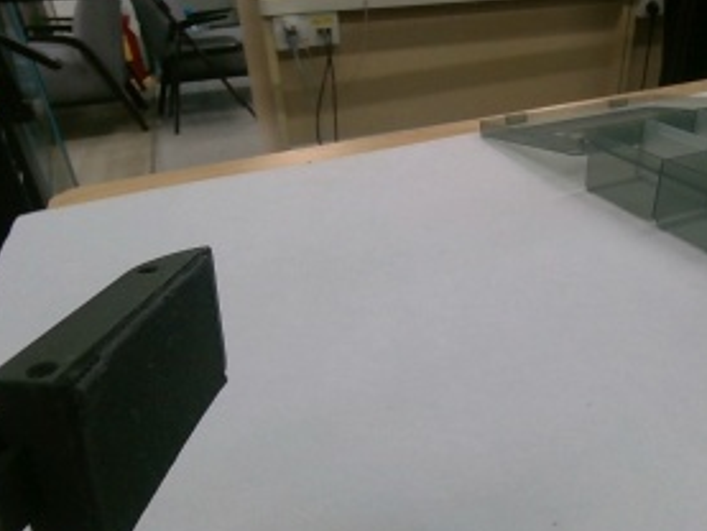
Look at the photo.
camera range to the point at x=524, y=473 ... 175 millimeters
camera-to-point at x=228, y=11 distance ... 3144 millimeters
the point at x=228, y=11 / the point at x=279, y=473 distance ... 3366 millimeters
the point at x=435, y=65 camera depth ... 1577 millimeters
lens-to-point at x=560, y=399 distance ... 201 millimeters
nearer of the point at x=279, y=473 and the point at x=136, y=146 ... the point at x=279, y=473
